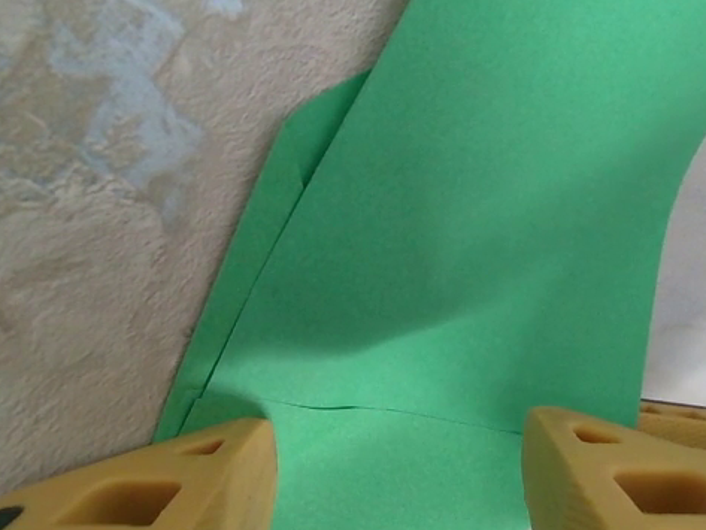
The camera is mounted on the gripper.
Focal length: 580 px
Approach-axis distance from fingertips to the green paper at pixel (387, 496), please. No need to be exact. ~1cm.
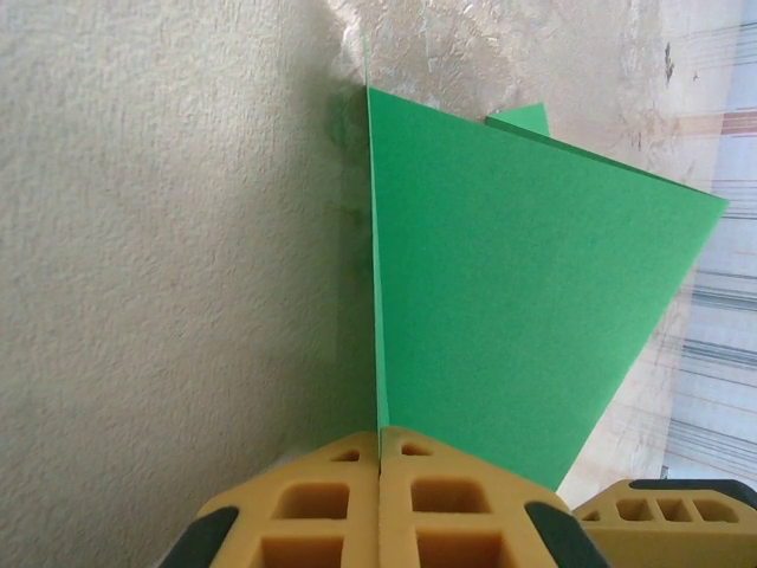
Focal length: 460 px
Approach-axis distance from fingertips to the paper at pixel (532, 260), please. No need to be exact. ~3cm.
